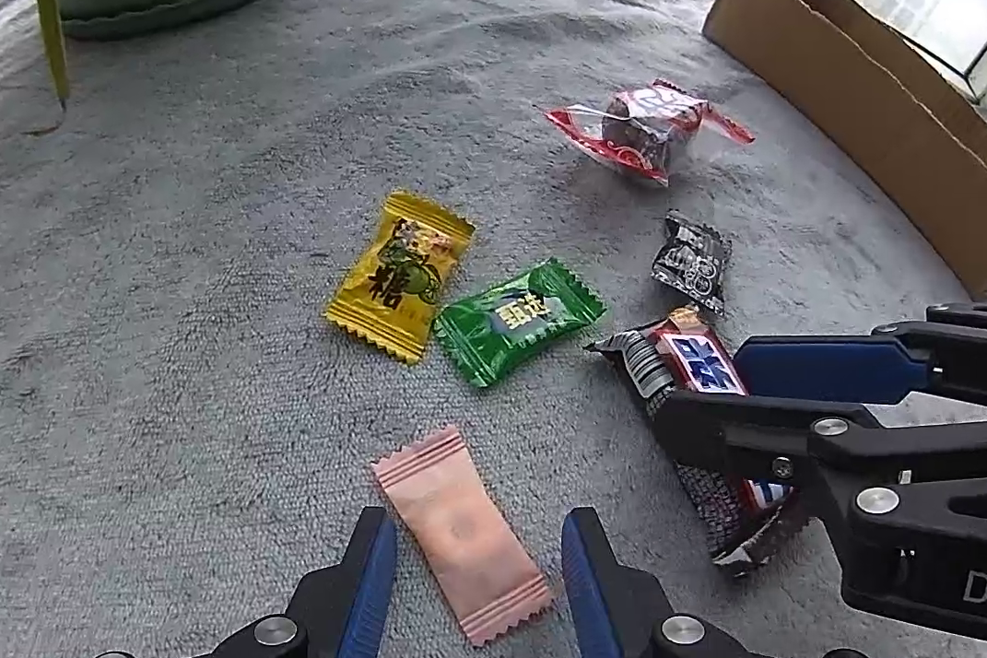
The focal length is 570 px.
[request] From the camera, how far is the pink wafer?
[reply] 121mm
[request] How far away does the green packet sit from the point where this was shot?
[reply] 150mm
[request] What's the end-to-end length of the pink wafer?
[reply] 48mm
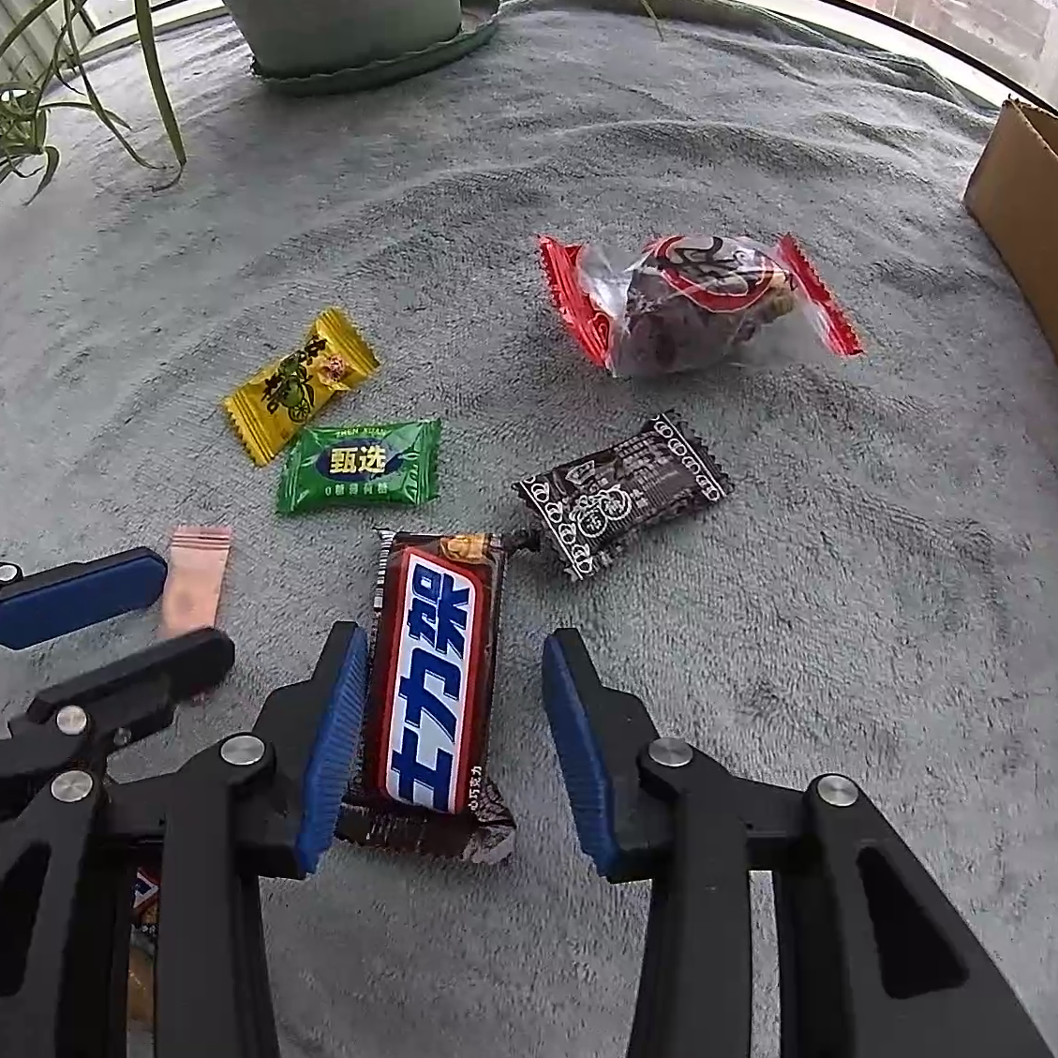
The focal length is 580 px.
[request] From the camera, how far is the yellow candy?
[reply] 162mm
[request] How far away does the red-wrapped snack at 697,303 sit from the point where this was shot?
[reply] 125mm
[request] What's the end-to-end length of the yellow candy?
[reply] 47mm
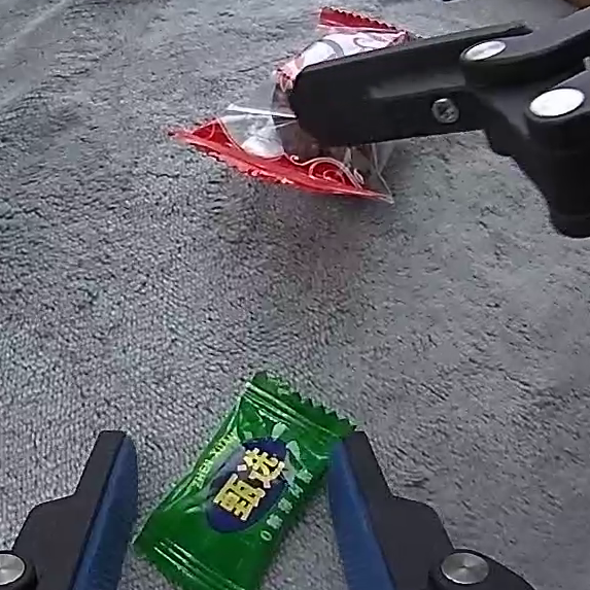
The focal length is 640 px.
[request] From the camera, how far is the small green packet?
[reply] 113mm
